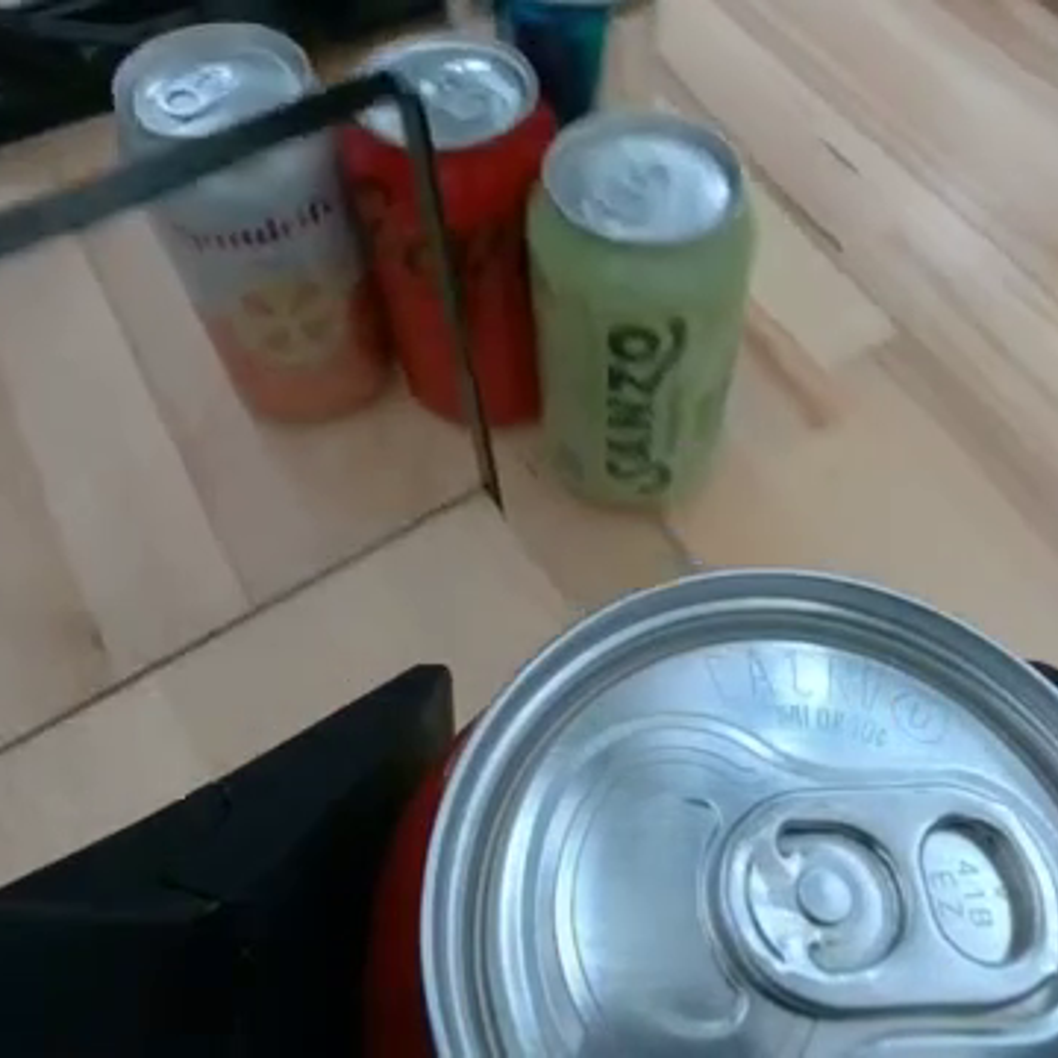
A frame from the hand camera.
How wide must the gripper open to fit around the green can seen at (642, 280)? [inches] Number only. 2.4
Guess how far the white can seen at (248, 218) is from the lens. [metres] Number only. 0.276
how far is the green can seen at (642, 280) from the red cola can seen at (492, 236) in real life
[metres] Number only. 0.059
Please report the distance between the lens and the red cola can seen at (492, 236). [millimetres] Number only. 280
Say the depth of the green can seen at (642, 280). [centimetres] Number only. 24.9
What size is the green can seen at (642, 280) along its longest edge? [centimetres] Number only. 12.8
